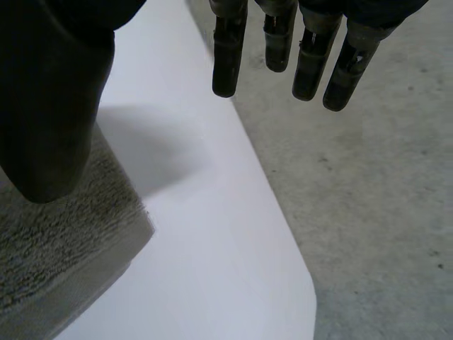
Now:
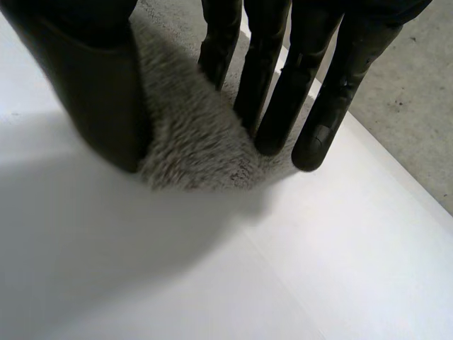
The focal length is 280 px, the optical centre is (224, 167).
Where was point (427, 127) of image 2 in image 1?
[278, 95]
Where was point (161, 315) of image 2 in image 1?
out of view
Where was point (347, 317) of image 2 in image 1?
out of view
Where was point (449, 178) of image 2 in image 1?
[282, 155]
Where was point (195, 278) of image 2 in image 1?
out of view
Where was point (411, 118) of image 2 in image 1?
[266, 81]
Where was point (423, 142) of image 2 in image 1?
[270, 111]
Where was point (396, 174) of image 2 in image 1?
[220, 134]
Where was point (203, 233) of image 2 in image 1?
out of view
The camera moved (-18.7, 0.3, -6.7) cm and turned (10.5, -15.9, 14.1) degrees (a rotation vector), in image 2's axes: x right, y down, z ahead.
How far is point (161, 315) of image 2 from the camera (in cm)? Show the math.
Match in image 1: out of view, so can't triangulate
Depth ~ 9.5 cm
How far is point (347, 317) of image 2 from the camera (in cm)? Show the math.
Match in image 1: out of view, so can't triangulate
Depth ~ 14.4 cm
